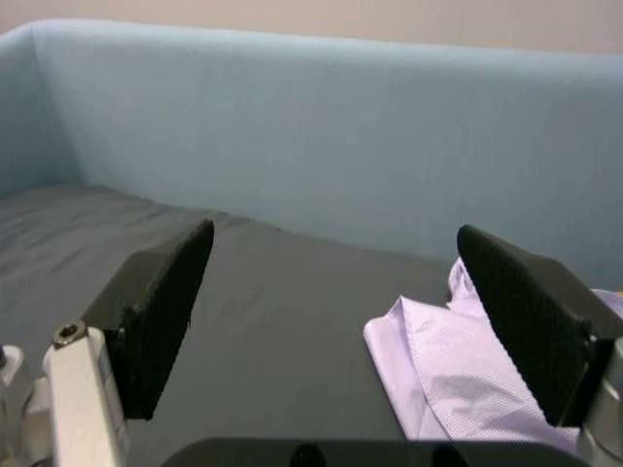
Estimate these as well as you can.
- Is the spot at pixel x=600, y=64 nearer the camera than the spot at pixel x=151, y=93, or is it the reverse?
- The spot at pixel x=600, y=64
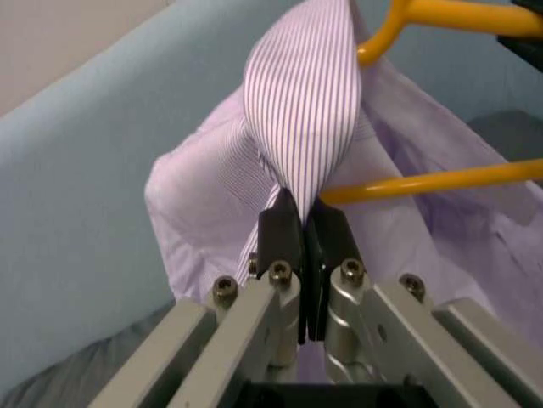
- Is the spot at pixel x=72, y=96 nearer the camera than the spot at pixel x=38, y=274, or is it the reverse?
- The spot at pixel x=72, y=96
